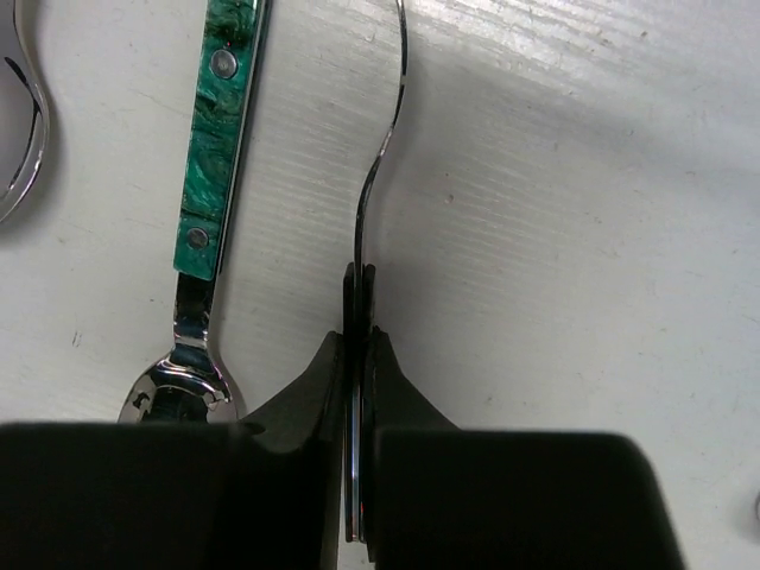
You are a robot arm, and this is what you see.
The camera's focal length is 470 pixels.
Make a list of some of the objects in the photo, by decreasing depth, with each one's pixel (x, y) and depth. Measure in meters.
spoon with green handle: [190, 384], 0.152 m
shiny metal spoon: [24, 124], 0.120 m

